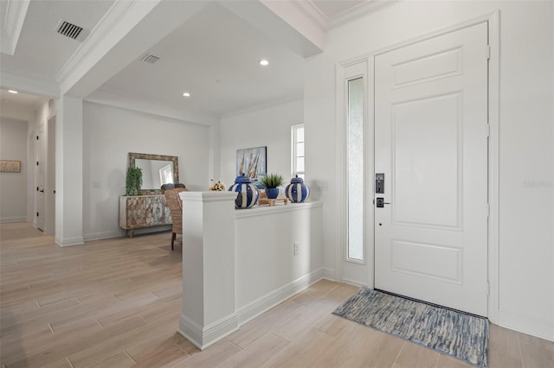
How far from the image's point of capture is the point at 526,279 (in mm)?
1970

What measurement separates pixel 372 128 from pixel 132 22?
8.80 feet

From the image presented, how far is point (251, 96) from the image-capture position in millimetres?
5688

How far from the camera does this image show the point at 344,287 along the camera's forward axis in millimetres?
2801

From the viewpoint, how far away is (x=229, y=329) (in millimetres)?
1959

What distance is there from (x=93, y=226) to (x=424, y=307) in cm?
581

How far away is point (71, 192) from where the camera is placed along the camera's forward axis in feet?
15.6

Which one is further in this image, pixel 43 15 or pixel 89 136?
pixel 89 136

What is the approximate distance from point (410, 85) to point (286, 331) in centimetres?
244

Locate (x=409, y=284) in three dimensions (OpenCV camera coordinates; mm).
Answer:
(1259, 962, 2518)

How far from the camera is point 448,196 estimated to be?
2.32 metres

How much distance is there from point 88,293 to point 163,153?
420cm

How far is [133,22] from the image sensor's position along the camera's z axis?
2650mm

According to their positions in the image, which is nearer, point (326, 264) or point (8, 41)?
point (326, 264)

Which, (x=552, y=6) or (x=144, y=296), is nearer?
(x=552, y=6)

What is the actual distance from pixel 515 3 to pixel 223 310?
3205 millimetres

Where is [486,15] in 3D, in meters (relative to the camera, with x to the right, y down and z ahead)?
(1.69, -1.37, 2.13)

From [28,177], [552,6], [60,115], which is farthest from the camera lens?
[28,177]

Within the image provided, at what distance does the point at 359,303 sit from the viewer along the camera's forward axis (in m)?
2.41

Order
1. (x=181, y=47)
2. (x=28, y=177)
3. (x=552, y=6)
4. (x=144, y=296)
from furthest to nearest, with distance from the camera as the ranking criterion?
1. (x=28, y=177)
2. (x=181, y=47)
3. (x=144, y=296)
4. (x=552, y=6)

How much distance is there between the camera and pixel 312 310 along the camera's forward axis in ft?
7.55

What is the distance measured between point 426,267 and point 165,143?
5971 mm

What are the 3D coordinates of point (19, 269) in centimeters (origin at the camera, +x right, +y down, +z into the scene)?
(-334, 111, 343)
